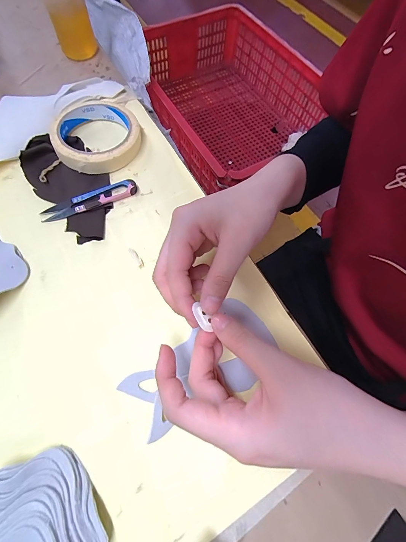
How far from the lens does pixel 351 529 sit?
22.8 cm

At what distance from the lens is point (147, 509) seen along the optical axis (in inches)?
8.76

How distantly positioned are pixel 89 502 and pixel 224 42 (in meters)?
1.18

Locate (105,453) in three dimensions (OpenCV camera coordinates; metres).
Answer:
(-0.074, 0.133, 0.232)

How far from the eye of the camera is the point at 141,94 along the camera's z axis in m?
0.62

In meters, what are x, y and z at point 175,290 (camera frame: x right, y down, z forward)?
(-0.020, 0.012, 0.208)

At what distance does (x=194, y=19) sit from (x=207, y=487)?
1.11m

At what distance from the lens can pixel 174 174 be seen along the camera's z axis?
0.33 meters

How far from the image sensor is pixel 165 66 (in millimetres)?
882

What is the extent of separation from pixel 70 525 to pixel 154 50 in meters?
1.05

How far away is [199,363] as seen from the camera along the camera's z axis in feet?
0.69

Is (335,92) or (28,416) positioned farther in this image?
(335,92)

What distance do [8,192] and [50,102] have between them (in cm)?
14.4

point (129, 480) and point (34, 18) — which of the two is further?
point (34, 18)

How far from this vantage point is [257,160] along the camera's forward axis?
32.88 inches

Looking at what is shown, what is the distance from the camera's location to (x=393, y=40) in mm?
190

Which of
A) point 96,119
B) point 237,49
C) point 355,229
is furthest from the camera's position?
point 237,49

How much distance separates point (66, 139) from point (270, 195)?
0.851ft

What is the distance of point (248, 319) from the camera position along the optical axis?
270 mm

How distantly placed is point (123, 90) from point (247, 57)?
75.9 cm

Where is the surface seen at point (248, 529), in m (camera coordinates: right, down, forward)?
(0.031, 0.176, 0.224)

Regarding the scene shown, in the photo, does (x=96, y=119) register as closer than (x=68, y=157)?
No

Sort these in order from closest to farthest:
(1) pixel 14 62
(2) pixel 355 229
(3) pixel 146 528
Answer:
1. (3) pixel 146 528
2. (2) pixel 355 229
3. (1) pixel 14 62
